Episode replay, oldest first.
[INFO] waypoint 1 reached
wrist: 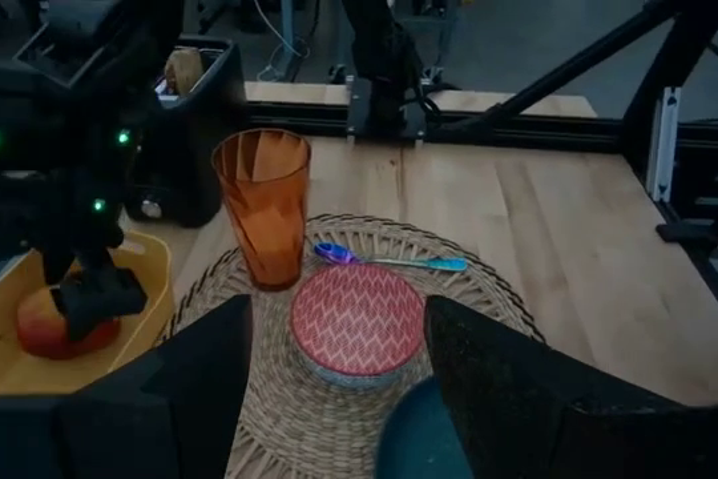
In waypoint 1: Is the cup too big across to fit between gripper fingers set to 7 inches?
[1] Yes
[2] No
2

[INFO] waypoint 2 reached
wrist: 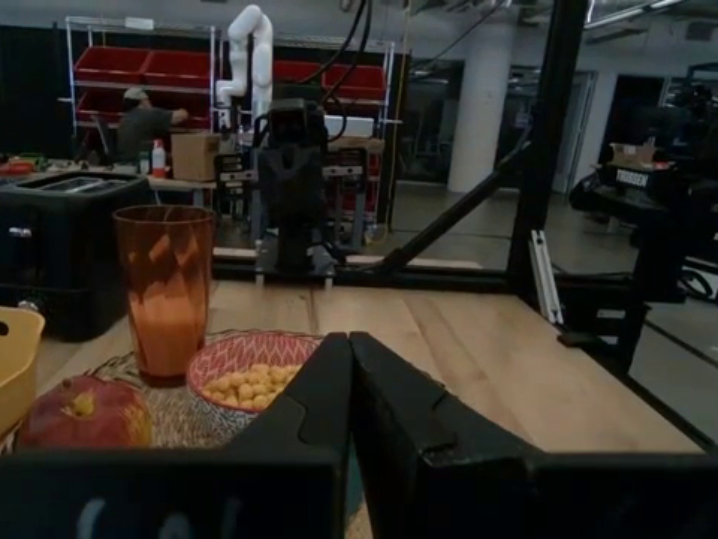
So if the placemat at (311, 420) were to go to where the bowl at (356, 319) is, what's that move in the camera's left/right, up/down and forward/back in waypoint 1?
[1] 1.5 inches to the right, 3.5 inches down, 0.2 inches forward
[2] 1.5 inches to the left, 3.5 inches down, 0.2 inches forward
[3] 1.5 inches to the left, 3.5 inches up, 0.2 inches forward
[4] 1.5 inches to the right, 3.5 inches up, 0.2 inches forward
4

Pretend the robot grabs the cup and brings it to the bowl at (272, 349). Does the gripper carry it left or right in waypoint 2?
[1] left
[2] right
2

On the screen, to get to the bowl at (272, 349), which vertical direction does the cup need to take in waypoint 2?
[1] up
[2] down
2

